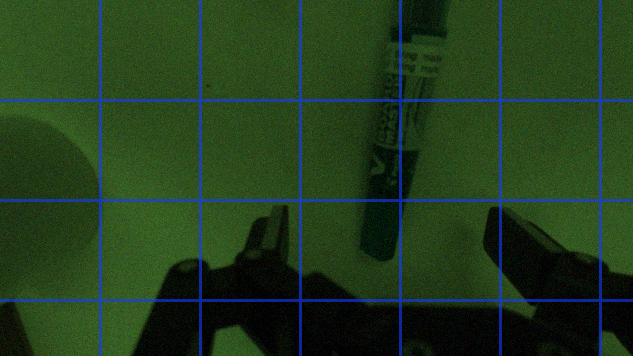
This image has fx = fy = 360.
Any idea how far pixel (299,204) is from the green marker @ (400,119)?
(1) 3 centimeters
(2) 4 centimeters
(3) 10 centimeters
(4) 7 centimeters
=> 4
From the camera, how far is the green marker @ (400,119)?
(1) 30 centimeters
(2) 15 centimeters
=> 2
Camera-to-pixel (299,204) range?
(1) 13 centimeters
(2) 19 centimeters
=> 2
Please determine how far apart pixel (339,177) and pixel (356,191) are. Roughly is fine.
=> 1 centimeter
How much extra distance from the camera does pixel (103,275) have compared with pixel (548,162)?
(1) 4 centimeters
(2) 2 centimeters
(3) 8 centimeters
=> 1
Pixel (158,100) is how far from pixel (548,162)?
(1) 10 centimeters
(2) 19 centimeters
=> 2
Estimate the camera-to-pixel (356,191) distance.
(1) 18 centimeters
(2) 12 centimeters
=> 1
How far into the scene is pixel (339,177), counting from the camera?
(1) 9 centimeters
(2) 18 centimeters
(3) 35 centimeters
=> 2
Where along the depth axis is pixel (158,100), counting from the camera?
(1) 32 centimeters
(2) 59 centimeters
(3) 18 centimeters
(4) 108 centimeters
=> 3
